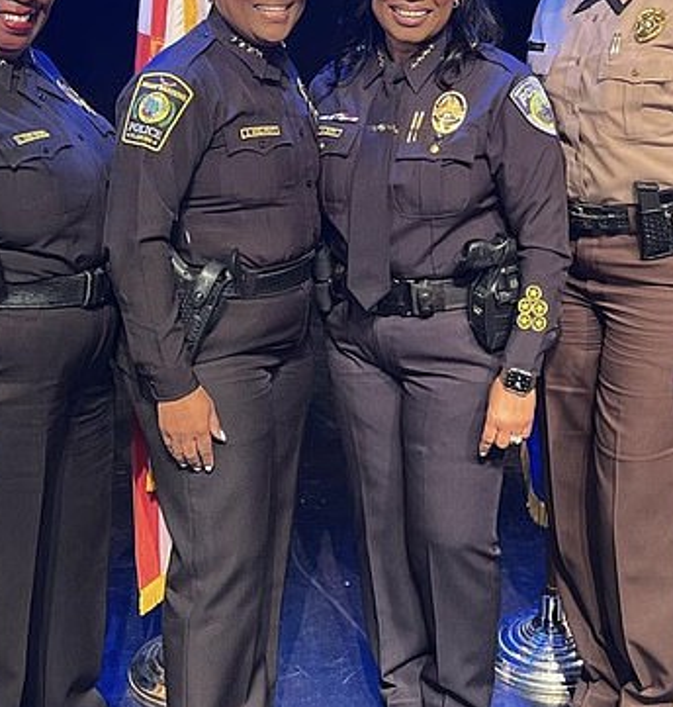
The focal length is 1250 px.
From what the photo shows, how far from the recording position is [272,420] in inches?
84.3

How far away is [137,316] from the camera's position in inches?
78.0

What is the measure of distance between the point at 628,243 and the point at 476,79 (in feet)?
1.32

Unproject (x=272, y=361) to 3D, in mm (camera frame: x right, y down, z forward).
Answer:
(-106, 12, 2128)

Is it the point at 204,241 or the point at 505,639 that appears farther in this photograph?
the point at 505,639

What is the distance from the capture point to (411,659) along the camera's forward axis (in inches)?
94.5

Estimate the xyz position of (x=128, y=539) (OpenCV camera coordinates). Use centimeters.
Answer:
(-58, 52, 364)

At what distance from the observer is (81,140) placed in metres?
2.14

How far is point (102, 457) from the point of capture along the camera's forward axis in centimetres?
235

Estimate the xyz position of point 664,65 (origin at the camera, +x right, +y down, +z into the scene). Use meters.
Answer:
(0.57, -0.50, 2.14)

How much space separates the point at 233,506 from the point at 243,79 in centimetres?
70

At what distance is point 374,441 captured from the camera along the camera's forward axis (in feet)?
7.43

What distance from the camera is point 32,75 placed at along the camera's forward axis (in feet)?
7.06

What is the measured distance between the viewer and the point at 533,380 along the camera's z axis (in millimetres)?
2160

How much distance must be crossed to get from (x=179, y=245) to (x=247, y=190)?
0.14 meters

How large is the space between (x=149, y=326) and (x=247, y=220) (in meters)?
0.23

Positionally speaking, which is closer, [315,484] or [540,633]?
[540,633]

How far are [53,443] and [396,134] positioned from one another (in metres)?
0.79

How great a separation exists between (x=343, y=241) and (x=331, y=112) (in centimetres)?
23

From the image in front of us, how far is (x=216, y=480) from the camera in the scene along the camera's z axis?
2.07 metres

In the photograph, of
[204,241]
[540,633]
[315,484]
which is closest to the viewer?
[204,241]

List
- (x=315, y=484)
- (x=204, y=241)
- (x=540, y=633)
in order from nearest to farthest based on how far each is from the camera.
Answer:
1. (x=204, y=241)
2. (x=540, y=633)
3. (x=315, y=484)

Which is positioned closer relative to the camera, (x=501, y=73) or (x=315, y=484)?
(x=501, y=73)
